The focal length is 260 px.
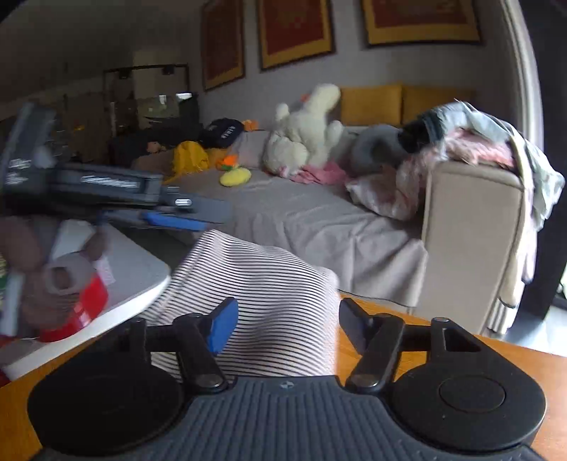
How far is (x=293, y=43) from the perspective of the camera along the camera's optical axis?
4.820 ft

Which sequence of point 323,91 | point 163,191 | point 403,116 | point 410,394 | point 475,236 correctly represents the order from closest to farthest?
point 410,394 < point 163,191 < point 475,236 < point 403,116 < point 323,91

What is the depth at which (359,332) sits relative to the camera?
0.318 ft

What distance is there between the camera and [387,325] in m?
0.087

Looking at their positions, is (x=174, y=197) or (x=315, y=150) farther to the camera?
(x=315, y=150)

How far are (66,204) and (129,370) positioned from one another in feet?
0.416

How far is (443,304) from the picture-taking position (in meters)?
0.638

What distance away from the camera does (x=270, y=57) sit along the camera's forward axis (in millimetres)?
1665

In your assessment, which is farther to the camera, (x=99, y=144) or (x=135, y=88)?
(x=99, y=144)

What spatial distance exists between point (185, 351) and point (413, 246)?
667 mm

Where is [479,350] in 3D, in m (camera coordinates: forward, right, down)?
(0.060, 0.060, 0.035)

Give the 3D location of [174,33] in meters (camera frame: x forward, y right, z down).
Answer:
(2.323, -1.395, -2.574)

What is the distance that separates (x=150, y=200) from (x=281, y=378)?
11.8cm

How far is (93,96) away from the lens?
229.9cm

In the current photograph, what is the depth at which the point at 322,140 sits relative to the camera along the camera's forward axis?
1.260 metres

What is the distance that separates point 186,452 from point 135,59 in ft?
13.506

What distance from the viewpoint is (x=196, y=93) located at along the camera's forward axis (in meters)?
2.498

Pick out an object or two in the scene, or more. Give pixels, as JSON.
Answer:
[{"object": "wooden table", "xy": [518, 358]}, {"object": "black-and-white striped garment", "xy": [262, 294]}]
